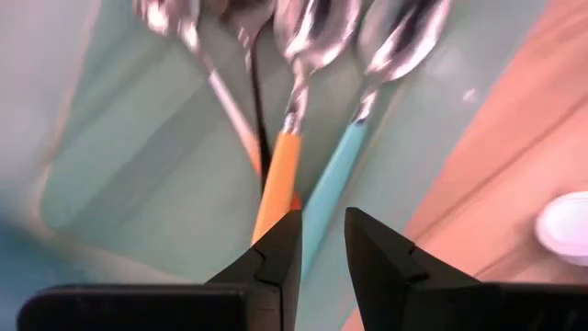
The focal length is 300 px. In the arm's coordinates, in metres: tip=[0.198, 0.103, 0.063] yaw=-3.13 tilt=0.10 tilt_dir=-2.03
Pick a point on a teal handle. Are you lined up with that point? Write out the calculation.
Teal handle: pixel (339, 159)
Spot straight below the gripper: (307, 167)
Offset right in the picture ≈ 0.018 m
Offset up in the picture ≈ 0.007 m
Picture right, in the arm's axes = (cos(yaw), sin(yaw)) = (cos(-3.13), sin(-3.13)) = (-1.000, -0.012)
Picture up, in the arm's axes = (-sin(yaw), cos(yaw)) = (0.012, -1.000)
Move = offset right * picture right + offset up * picture up = 0.018 * (-1.000, -0.012) + 0.007 * (0.012, -1.000) = (-0.018, -0.007) m
Goal = tip + move = (0.198, 0.103) + (-0.018, -0.007) = (0.180, 0.096) m
Distance to move = sqrt((-0.018)^2 + (-0.007)^2) = 0.019 m
Lined up (within 0.02 m)? 0.019 < 0.02, so yes
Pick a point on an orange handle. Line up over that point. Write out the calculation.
Orange handle: pixel (280, 170)
Spot straight below the gripper: (307, 167)
Offset right in the picture ≈ -0.016 m
Offset up in the picture ≈ 0.003 m
Picture right, in the arm's axes = (cos(yaw), sin(yaw)) = (cos(-3.13), sin(-3.13)) = (-1.000, -0.012)
Picture up, in the arm's axes = (-sin(yaw), cos(yaw)) = (0.012, -1.000)
Move = offset right * picture right + offset up * picture up = -0.016 * (-1.000, -0.012) + 0.003 * (0.012, -1.000) = (0.016, -0.003) m
Goal = tip + move = (0.198, 0.103) + (0.016, -0.003) = (0.214, 0.100) m
Distance to move = sqrt(0.016^2 + (-0.003)^2) = 0.016 m
Lined up before moving (within 0.02 m)? 0.016 < 0.02, so yes
